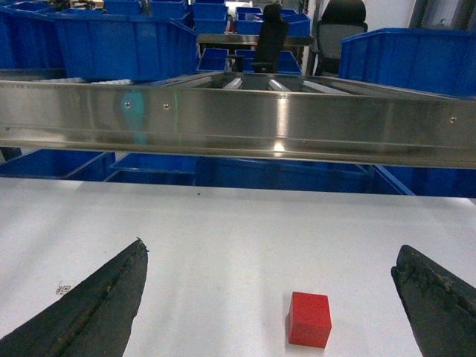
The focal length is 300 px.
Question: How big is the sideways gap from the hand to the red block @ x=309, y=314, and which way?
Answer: 5.1 cm right

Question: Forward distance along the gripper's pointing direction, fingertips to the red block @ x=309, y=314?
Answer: 10.5 cm

